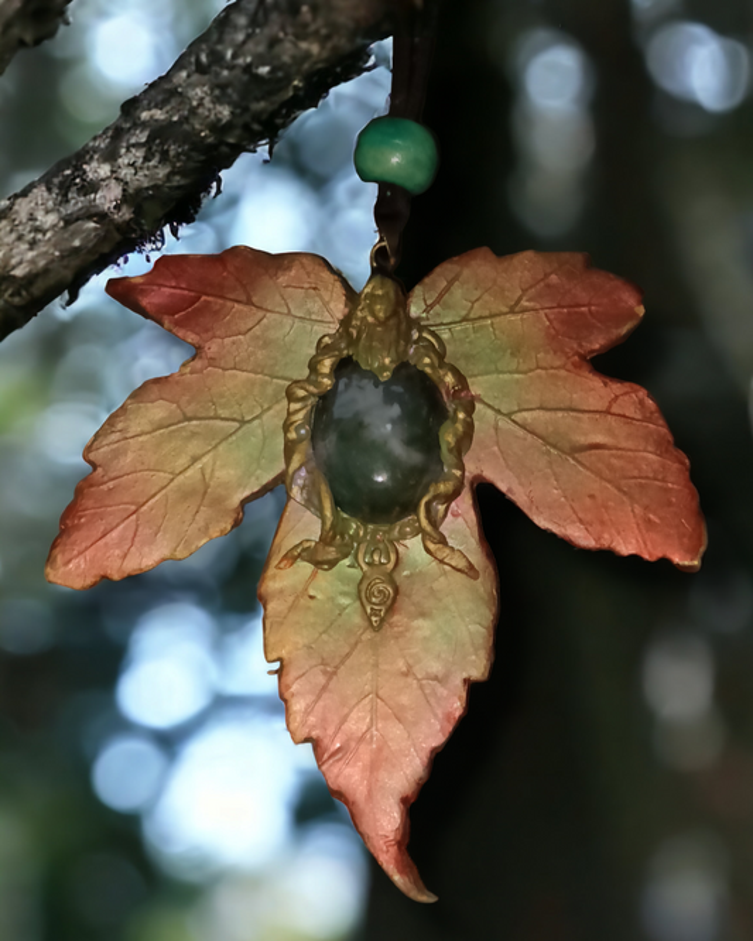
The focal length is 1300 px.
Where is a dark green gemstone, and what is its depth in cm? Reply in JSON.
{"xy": [379, 441], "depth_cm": 14.5}
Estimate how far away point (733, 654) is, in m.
0.16
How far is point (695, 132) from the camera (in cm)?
17.9
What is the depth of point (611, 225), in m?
0.18
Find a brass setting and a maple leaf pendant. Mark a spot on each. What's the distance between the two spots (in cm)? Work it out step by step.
Brass setting: at (310, 486), depth ≈ 15.0 cm
Maple leaf pendant: at (352, 547), depth ≈ 15.0 cm
Difference in the image plane ≈ 0.9 cm
Depth difference = 15.0 − 15.0 = 0.0 cm
Distance = √(difference in the image plane² + depth difference²) = √(0.9² + 0.0²) = 0.9 cm
